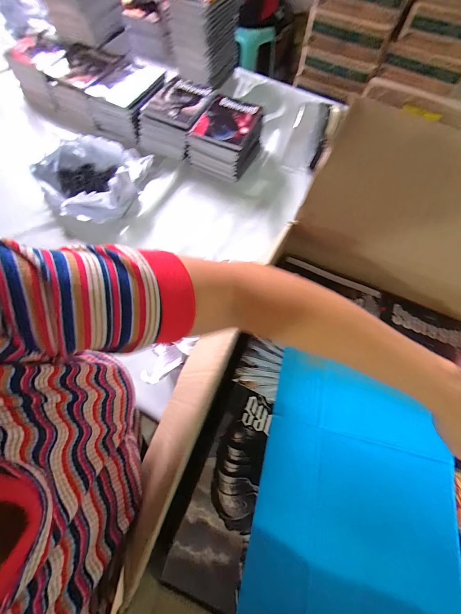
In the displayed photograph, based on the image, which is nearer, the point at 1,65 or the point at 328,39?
the point at 1,65

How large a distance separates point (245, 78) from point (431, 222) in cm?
102.6

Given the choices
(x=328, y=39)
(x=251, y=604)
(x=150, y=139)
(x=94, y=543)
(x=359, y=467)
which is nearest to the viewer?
(x=94, y=543)

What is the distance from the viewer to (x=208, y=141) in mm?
679

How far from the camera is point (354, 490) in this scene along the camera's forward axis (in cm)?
28.2

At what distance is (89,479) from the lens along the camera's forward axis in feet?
0.696

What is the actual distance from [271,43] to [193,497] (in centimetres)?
239.0

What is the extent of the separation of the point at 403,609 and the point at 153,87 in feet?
3.595

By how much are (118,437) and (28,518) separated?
120 mm

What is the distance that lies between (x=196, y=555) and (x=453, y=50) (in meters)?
2.012

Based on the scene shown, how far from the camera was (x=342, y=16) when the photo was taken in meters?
1.204

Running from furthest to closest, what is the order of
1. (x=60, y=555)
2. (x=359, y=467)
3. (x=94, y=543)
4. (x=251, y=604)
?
(x=359, y=467)
(x=251, y=604)
(x=94, y=543)
(x=60, y=555)

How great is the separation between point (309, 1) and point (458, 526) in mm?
2476

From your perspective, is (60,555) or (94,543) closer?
(60,555)

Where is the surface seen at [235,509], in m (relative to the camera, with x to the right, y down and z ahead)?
(0.005, 0.211, 0.267)

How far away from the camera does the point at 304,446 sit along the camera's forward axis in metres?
0.293

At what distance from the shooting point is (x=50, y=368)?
0.186 meters

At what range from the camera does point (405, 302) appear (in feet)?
1.243

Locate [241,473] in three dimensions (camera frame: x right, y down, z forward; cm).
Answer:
(1.2, 18.2, 28.1)

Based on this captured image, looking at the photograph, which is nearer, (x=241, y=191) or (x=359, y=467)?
(x=359, y=467)

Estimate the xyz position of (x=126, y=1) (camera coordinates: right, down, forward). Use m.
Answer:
(-0.355, -1.042, 0.874)

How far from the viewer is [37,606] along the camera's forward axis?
16.2 centimetres

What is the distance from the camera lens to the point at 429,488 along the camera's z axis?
0.936ft
